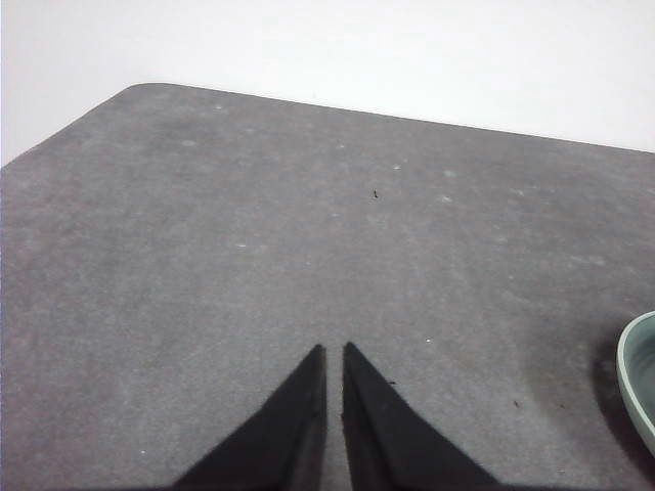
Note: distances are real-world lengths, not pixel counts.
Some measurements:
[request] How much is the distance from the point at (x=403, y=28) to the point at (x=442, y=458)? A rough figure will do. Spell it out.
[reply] sixty-seven centimetres
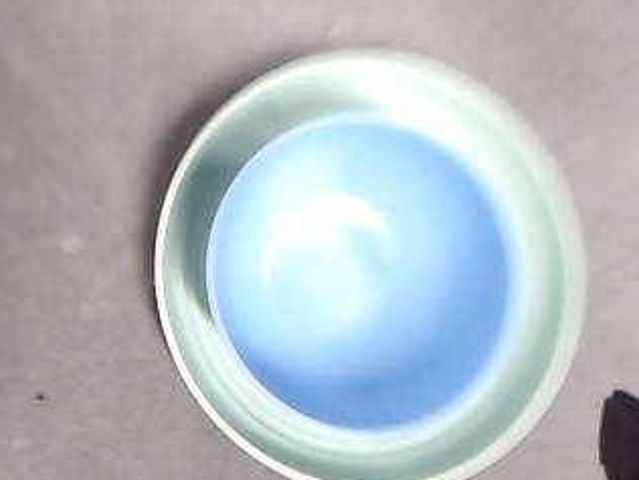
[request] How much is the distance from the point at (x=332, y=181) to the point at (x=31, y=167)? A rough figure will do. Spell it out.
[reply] fourteen centimetres
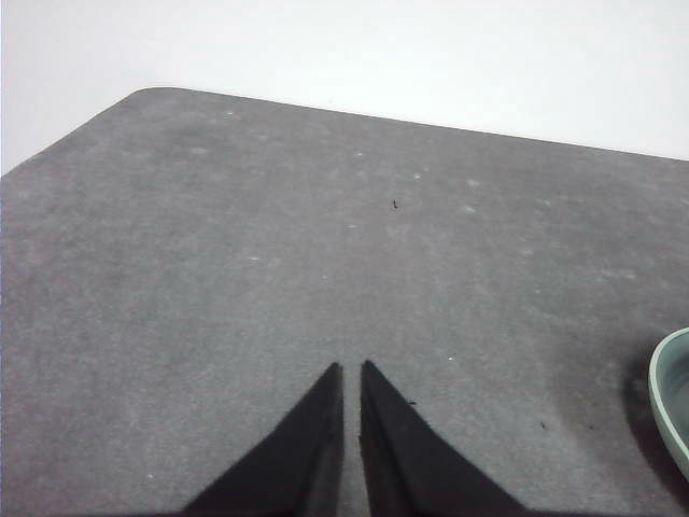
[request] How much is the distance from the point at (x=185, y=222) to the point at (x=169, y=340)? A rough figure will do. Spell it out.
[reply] fourteen centimetres
